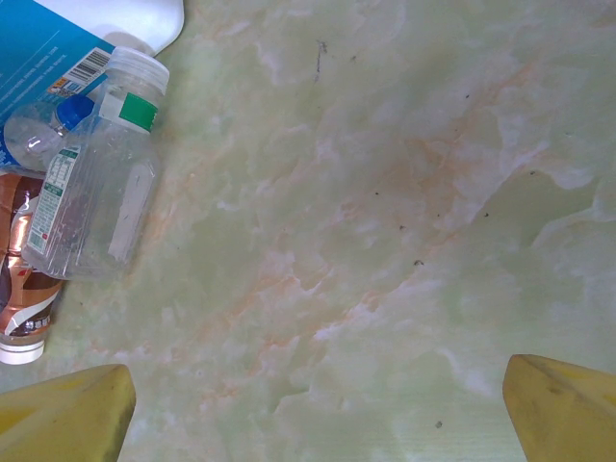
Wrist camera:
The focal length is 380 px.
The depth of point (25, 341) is 31.3 cm.
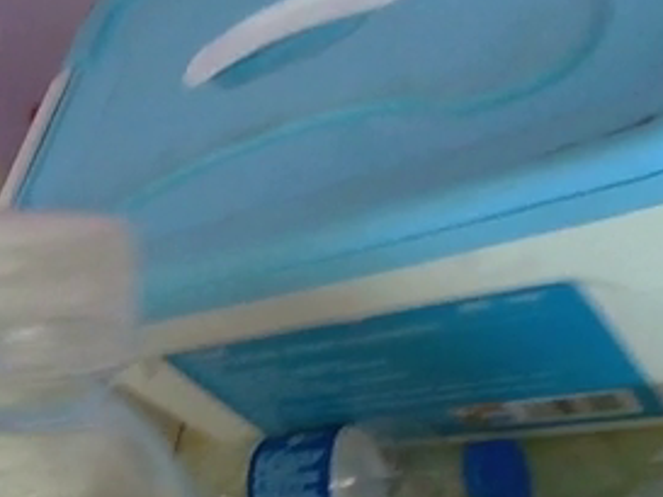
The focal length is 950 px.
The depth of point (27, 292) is 11.8 cm.
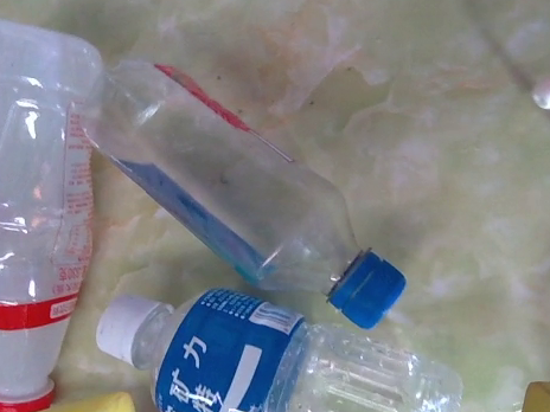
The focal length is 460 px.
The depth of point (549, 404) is 7.6 cm.
